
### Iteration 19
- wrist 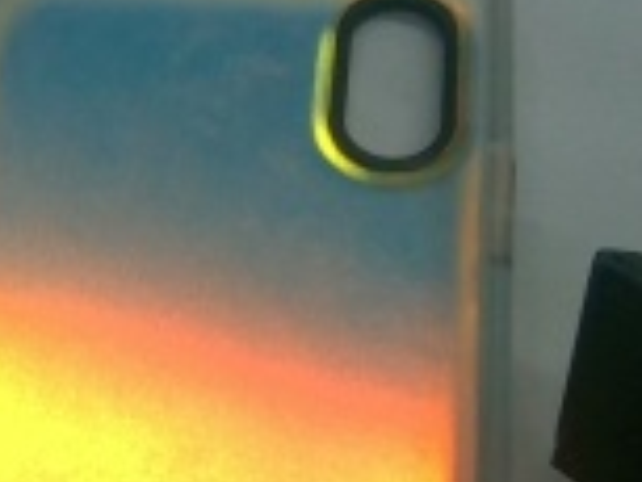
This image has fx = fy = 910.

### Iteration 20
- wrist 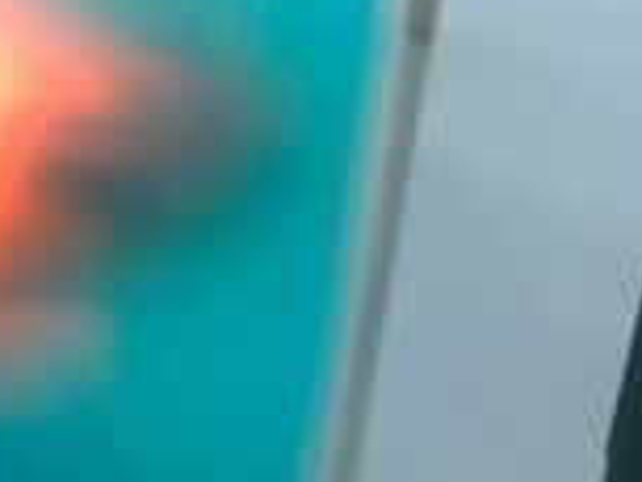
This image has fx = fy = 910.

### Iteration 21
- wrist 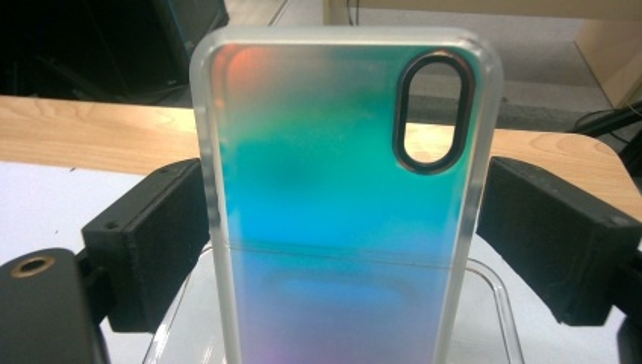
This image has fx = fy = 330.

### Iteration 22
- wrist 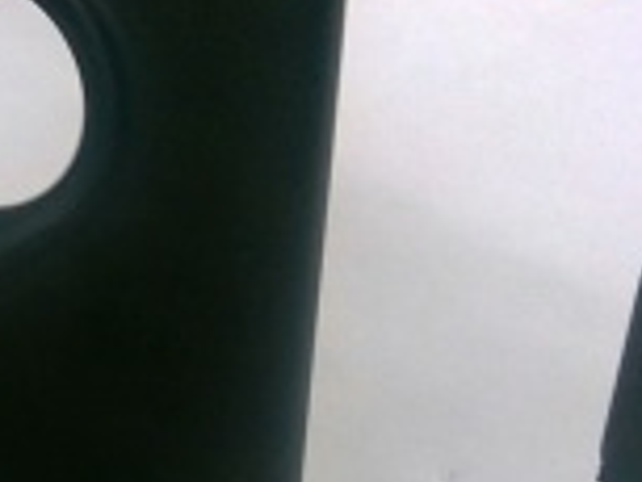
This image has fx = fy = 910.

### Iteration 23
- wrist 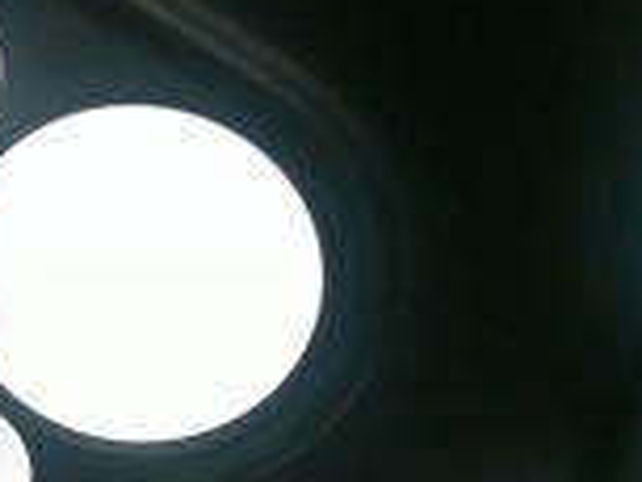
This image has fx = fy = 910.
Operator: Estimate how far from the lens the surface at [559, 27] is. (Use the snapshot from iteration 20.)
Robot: 10.8 inches
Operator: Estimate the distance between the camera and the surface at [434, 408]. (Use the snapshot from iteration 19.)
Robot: 4.2 inches
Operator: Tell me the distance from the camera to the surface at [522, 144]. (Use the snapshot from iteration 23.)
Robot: 3.2 inches
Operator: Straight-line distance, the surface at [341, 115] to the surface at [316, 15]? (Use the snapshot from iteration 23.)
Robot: 0.3 inches
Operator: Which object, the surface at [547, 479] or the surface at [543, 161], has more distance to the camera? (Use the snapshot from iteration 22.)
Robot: the surface at [543, 161]
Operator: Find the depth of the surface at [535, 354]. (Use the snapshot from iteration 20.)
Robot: 8.0 inches
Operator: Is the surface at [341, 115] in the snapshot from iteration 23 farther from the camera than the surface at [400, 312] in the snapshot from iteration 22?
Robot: no
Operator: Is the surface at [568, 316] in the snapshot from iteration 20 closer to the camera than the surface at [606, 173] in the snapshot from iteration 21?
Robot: yes
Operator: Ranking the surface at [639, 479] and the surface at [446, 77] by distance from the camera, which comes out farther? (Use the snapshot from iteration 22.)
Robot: the surface at [446, 77]
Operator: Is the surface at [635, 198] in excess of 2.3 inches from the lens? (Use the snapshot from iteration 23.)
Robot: yes
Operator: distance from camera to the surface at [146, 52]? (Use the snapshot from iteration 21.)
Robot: 49.9 inches
